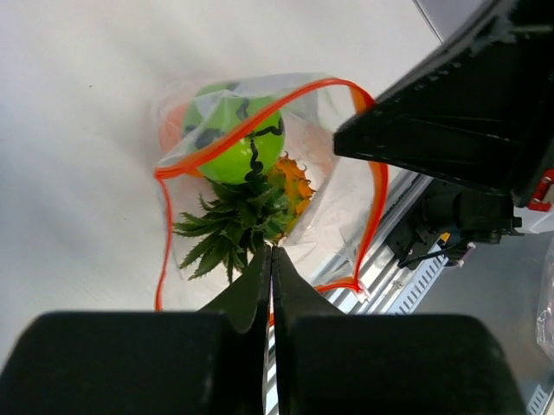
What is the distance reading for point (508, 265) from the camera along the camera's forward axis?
0.618 m

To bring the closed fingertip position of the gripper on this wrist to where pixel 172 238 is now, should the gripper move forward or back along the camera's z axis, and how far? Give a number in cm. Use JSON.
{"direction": "forward", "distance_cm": 24.2}

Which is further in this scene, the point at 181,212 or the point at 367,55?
the point at 367,55

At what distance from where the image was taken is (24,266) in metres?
0.336

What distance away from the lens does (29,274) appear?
1.106ft

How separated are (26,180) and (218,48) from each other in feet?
0.873

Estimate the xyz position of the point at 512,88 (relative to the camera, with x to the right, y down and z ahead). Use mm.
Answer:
(90, -47, 128)

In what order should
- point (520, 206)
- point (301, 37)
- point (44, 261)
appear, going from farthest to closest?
point (301, 37)
point (44, 261)
point (520, 206)

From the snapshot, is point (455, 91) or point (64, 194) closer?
point (455, 91)

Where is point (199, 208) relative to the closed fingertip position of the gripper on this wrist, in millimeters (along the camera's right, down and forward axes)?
(-93, -22, 258)

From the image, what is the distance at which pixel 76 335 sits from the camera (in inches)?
1.26

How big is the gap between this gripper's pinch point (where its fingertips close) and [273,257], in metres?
0.022

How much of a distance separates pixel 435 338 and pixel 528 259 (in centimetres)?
77.1

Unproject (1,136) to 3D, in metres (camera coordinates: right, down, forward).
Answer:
(-0.278, -0.075, 0.334)

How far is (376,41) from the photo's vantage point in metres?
0.529

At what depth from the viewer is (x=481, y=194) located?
0.434 metres

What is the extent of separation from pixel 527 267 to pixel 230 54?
25.79 inches

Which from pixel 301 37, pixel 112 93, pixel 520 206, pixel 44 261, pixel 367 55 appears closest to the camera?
pixel 520 206

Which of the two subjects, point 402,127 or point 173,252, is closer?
point 402,127

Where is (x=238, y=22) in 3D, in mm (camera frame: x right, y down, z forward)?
(-52, -246, 438)

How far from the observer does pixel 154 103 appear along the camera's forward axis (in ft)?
1.290

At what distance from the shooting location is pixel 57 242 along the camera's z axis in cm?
34.8

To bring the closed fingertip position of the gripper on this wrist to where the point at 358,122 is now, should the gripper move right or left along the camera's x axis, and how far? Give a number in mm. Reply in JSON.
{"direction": "right", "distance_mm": 40}

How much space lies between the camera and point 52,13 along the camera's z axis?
357mm

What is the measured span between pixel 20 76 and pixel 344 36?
0.418 meters

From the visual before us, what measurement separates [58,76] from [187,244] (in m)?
0.227
